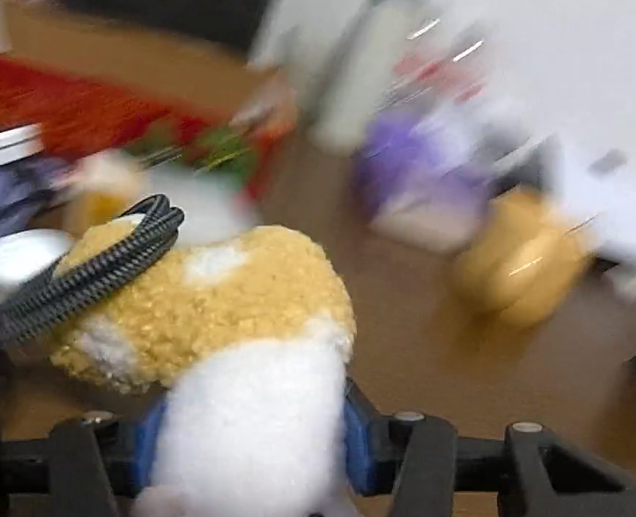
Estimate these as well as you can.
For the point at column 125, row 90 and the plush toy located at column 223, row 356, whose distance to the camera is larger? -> the point at column 125, row 90
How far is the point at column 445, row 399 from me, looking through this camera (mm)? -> 296 mm
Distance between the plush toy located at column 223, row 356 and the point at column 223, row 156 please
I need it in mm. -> 250 mm
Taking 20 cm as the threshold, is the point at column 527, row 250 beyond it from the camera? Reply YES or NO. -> YES
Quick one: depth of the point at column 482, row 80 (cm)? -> 69.0 cm
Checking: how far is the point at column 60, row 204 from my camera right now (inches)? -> 11.8 in
